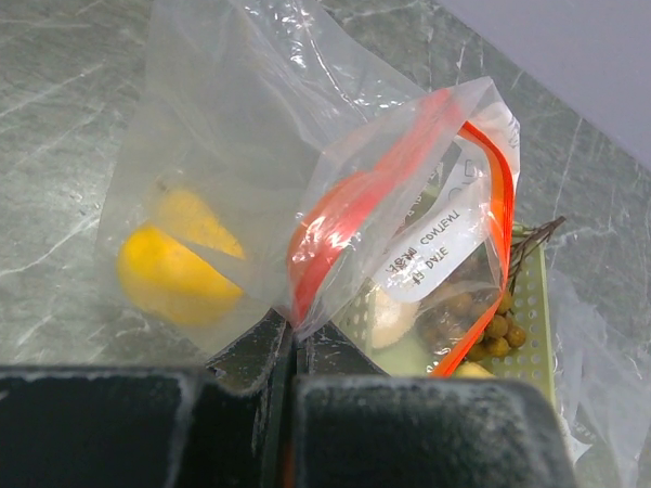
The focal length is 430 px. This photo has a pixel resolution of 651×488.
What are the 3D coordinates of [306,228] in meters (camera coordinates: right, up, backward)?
(-0.005, 0.004, -0.111)

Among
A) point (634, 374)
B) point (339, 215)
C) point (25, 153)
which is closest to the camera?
point (339, 215)

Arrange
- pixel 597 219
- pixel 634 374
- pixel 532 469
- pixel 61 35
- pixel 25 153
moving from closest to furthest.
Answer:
pixel 532 469 < pixel 25 153 < pixel 61 35 < pixel 634 374 < pixel 597 219

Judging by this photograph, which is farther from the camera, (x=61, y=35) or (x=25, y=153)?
(x=61, y=35)

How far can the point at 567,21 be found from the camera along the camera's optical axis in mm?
614

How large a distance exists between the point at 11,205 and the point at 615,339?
729mm

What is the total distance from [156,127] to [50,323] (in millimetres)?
184

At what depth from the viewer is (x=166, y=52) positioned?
1.306ft

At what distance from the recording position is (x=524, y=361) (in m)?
0.419

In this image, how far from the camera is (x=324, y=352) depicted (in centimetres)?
9.1

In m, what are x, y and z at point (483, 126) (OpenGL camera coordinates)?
(0.070, 0.052, -0.189)

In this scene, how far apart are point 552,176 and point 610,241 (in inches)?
5.80

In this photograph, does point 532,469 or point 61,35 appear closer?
point 532,469

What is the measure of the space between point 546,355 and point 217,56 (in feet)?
1.416

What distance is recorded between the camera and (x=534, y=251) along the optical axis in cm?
44.2

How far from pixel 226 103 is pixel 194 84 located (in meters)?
0.035

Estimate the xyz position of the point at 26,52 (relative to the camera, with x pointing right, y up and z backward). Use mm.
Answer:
(-243, 155, -339)

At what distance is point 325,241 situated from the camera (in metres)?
0.108

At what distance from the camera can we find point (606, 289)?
2.064ft

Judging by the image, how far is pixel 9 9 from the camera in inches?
13.48

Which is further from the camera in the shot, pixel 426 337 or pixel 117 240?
pixel 117 240

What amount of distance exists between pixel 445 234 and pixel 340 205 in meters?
0.087

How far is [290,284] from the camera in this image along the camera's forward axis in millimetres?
106
